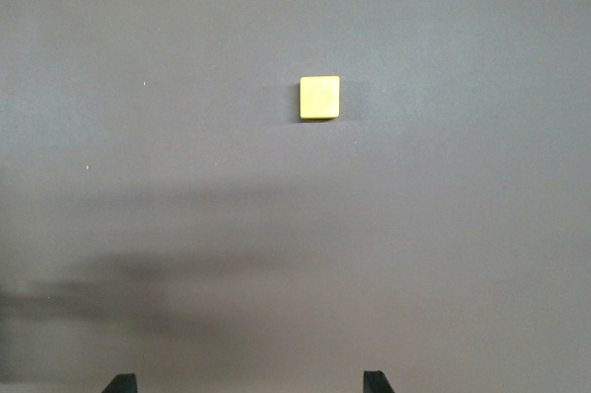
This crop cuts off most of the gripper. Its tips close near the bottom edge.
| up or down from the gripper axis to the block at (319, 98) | Up |
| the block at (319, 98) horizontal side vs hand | Right |
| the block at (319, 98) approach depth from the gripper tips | 35.1 cm |
